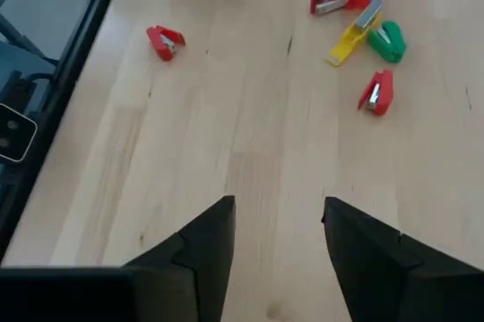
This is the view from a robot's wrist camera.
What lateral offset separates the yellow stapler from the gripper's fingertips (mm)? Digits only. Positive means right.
90
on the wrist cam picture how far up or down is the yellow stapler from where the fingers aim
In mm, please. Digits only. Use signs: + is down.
-72
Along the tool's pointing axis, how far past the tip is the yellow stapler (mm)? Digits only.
223
